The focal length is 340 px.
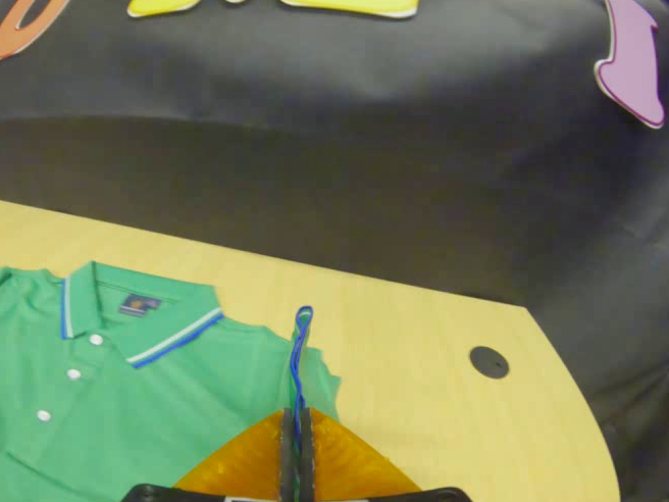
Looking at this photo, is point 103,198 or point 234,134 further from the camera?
point 103,198

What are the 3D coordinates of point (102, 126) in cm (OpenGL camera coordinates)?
(-28.4, 18.8, -30.6)

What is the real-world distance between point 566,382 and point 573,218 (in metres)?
0.236

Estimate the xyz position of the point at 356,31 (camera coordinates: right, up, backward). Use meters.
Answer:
(0.029, 0.252, -0.258)

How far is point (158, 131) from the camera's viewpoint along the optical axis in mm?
315

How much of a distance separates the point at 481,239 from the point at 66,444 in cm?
47.2

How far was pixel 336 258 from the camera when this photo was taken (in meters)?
0.421

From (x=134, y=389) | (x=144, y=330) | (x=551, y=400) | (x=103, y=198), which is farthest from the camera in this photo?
(x=103, y=198)

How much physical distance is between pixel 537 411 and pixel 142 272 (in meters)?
0.467

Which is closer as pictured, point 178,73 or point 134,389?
point 134,389

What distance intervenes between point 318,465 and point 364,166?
0.309 meters

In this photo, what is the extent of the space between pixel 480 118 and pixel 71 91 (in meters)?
0.505

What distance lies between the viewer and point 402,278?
434mm

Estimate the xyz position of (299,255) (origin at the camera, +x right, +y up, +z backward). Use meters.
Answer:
(-0.045, -0.007, -0.422)

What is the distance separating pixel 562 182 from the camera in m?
0.316

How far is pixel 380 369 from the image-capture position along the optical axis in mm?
284

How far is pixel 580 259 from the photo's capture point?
374 millimetres

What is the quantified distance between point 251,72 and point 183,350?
31.0cm

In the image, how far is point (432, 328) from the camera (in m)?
0.361

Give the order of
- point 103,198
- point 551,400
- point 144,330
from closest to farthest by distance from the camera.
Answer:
point 144,330, point 551,400, point 103,198

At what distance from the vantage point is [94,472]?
11.2cm

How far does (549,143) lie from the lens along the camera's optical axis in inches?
11.44

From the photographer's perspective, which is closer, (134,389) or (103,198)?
(134,389)
